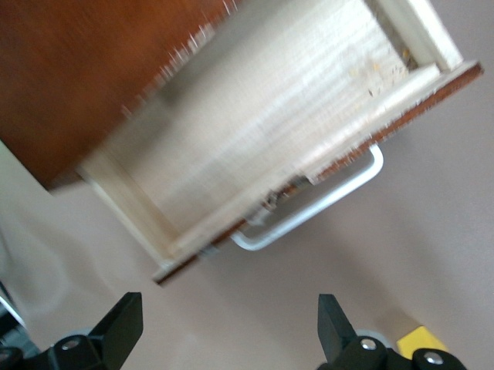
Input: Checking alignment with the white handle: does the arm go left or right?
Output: right
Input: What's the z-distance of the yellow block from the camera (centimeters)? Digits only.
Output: 44.7
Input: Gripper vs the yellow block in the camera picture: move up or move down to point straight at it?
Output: down
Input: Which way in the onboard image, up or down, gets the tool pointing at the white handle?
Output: up
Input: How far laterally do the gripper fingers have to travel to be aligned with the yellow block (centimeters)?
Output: 26.9 to the right
